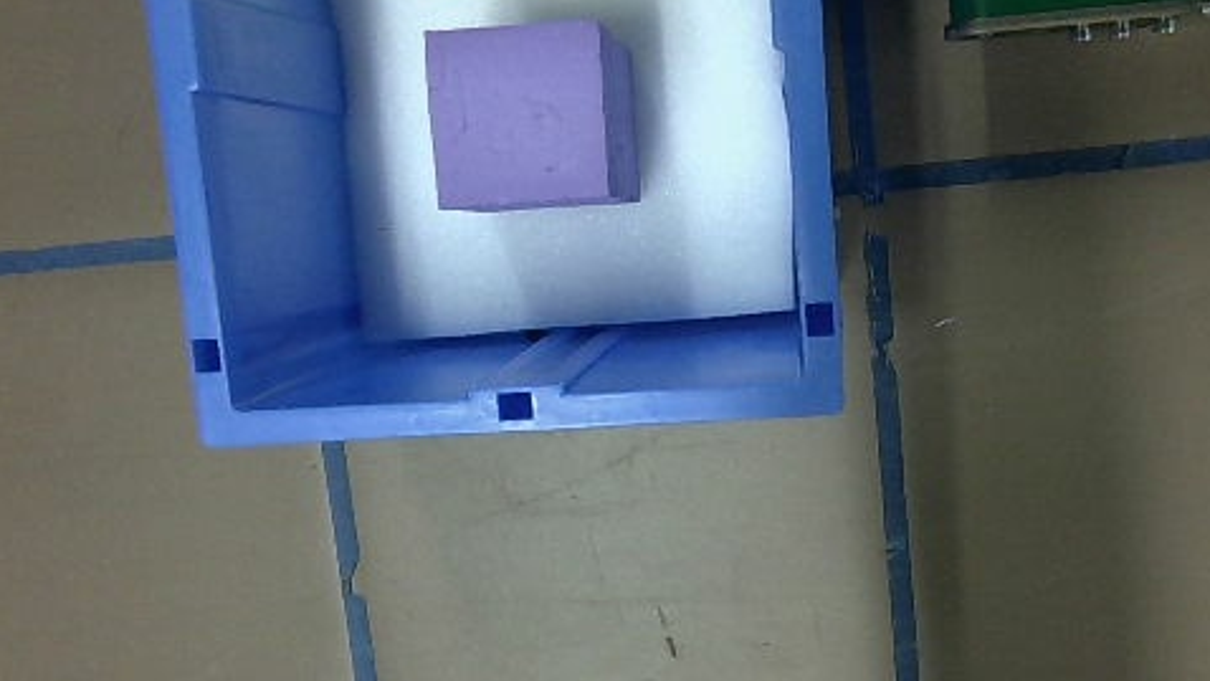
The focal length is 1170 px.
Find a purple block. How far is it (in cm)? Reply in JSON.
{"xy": [530, 102], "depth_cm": 39.4}
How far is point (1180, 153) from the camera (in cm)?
47.4
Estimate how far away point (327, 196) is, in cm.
44.1
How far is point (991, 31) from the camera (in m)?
0.407
